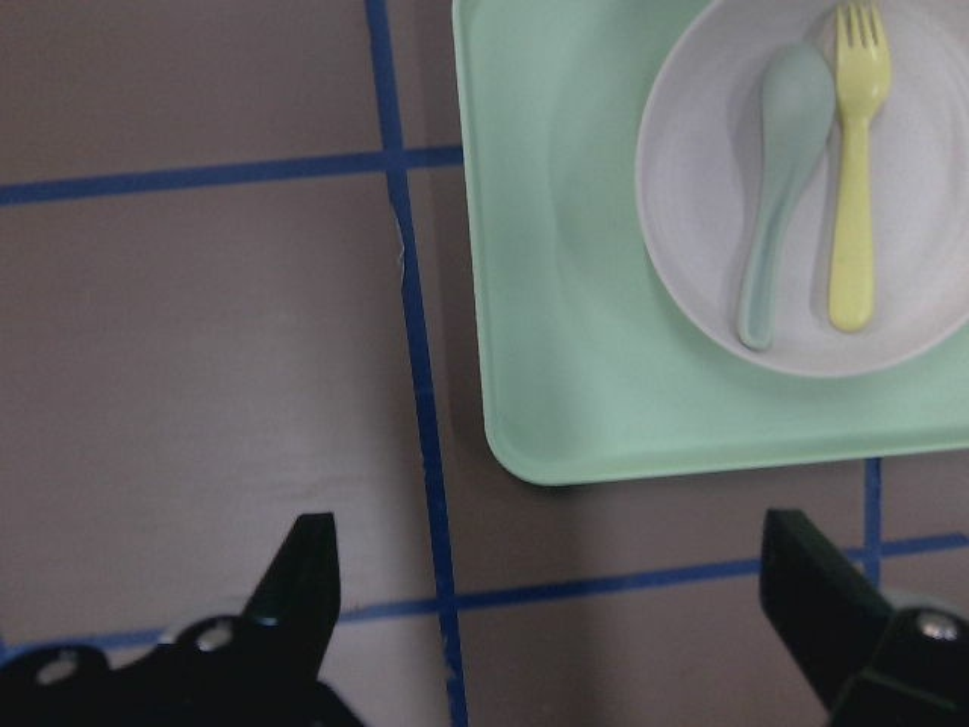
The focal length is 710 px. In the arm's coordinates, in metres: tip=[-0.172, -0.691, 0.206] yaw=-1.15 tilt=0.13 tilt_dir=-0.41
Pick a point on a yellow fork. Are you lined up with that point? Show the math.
Yellow fork: pixel (863, 61)
Spot straight below the gripper: (492, 391)
Error right in the picture: about 0.173 m
Error up in the picture: about 0.154 m
Picture right, in the arm's axes = (cos(yaw), sin(yaw)) = (cos(-1.15), sin(-1.15)) = (0.408, -0.913)
Picture up, in the arm's axes = (-sin(yaw), cos(yaw)) = (0.913, 0.408)
Move = error right * picture right + error up * picture up = 0.173 * (0.408, -0.913) + 0.154 * (0.913, 0.408) = (0.211, -0.095) m
New position = tip + move = (-0.172, -0.691) + (0.211, -0.095) = (0.039, -0.786) m
Length of the move = sqrt(0.211^2 + (-0.095)^2) = 0.231 m
Lined up (within 0.02 m)? 0.231 >= 0.02, so no
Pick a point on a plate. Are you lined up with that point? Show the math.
Plate: pixel (698, 152)
Spot straight below the gripper: (492, 391)
Error right in the picture: about 0.101 m
Error up in the picture: about 0.116 m
Picture right, in the arm's axes = (cos(yaw), sin(yaw)) = (cos(-1.15), sin(-1.15)) = (0.408, -0.913)
Picture up, in the arm's axes = (-sin(yaw), cos(yaw)) = (0.913, 0.408)
Move = error right * picture right + error up * picture up = 0.101 * (0.408, -0.913) + 0.116 * (0.913, 0.408) = (0.147, -0.045) m
New position = tip + move = (-0.172, -0.691) + (0.147, -0.045) = (-0.025, -0.736) m
Length of the move = sqrt(0.147^2 + (-0.045)^2) = 0.154 m
Lined up (within 0.02 m)? 0.154 >= 0.02, so no
